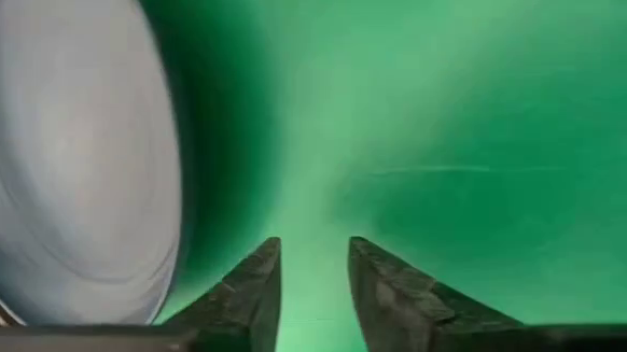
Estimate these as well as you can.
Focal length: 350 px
### Give me the in-plane correction for aiming the gripper at the plate at (56, 162). Don't use digits.
One hundred thirty-six millimetres left; eight millimetres up.

### how far forward must the claw go to be level with the plate at (56, 162)
Don't use digits.
Eighty-nine millimetres.

